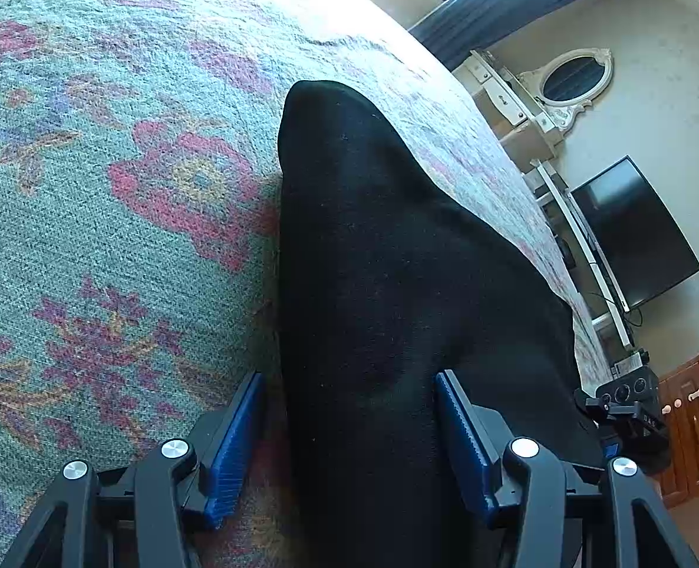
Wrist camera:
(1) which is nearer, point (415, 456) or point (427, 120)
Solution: point (415, 456)
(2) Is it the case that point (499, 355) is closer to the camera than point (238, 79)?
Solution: yes
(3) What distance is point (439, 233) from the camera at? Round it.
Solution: 0.18 m
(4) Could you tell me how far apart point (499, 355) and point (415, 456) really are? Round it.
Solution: 0.09 m
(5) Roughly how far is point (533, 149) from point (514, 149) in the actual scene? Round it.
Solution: 0.15 m
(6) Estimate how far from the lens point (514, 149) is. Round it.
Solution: 2.18 m
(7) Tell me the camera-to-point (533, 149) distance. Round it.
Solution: 2.17 m
